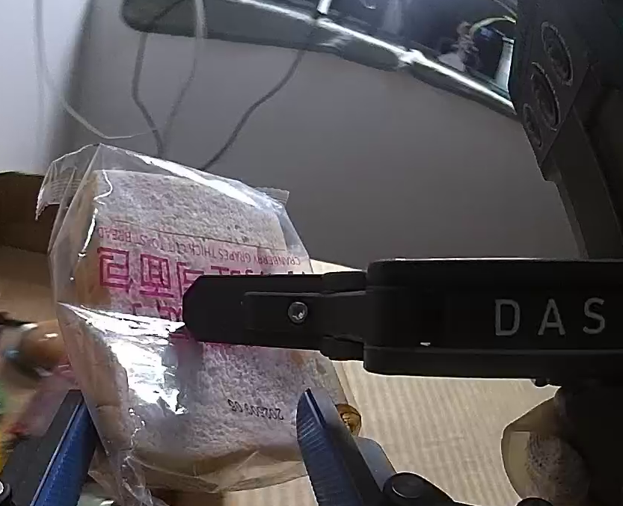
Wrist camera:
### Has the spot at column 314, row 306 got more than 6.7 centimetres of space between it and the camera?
yes

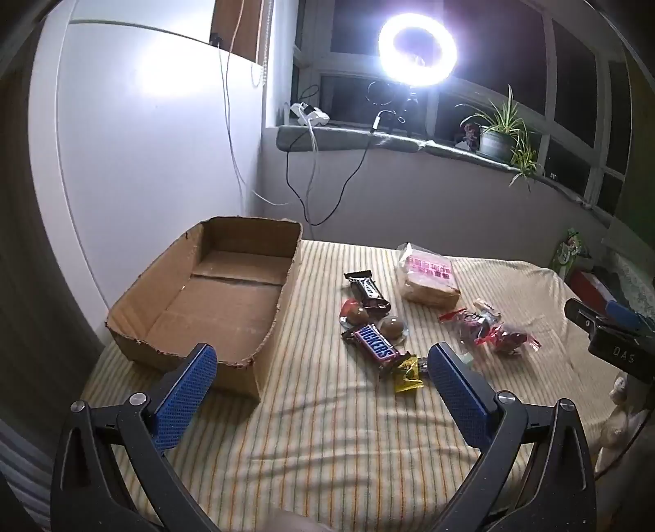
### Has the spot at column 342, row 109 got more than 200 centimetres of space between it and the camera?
no

